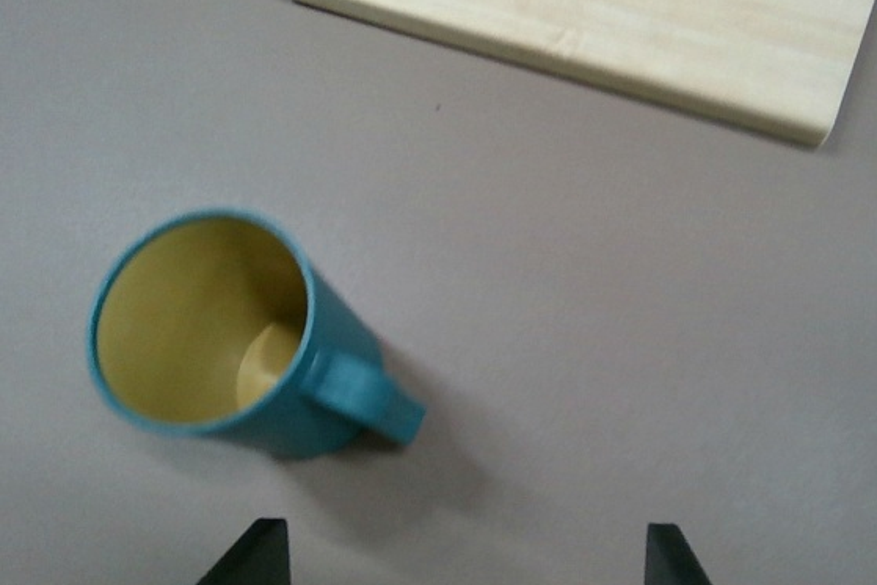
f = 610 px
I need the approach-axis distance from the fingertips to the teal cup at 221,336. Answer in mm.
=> 113 mm forward.
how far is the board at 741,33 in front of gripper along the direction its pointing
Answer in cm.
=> 17.6 cm or so.
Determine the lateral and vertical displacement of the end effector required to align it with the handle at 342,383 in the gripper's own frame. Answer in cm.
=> It's 4.6 cm to the left and 3.9 cm up.
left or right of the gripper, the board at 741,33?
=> Hmm, right.
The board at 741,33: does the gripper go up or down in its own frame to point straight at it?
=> For pointing at the board at 741,33, the required vertical shift in the tool frame is up.
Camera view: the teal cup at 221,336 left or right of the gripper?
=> Left, judging by the image.
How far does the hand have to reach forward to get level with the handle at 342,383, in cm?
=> 4.7 cm or so.
